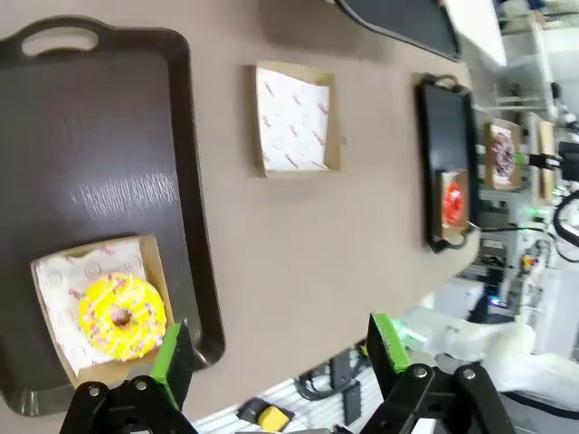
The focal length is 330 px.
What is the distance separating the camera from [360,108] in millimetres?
514

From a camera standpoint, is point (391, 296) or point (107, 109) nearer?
point (107, 109)

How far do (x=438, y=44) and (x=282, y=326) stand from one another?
0.498 m

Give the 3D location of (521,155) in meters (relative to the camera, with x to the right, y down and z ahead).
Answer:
(0.525, -0.148, 0.599)

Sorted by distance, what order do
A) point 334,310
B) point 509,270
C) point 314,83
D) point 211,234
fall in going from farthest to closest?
point 509,270 > point 334,310 > point 314,83 > point 211,234

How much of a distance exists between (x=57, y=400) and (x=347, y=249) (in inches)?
18.50

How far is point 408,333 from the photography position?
882 millimetres

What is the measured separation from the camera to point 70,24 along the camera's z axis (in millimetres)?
225

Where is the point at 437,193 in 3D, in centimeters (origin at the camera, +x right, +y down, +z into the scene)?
(31.2, -5.8, 64.0)

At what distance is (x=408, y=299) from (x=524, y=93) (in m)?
3.851

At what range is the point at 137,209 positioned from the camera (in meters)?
0.320

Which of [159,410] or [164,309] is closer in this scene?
[159,410]

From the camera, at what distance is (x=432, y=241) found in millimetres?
654

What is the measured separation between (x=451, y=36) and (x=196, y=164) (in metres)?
0.491

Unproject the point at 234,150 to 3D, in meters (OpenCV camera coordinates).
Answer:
(-0.066, -0.086, 0.388)

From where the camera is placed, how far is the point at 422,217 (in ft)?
2.148

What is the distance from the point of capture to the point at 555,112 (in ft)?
7.913

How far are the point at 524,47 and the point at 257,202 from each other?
395.3 cm

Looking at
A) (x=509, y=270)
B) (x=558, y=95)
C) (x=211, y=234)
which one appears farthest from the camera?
(x=558, y=95)

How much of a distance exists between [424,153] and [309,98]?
0.325m

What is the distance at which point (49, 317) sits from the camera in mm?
250

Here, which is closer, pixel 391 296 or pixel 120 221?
pixel 120 221

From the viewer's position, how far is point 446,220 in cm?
65.3
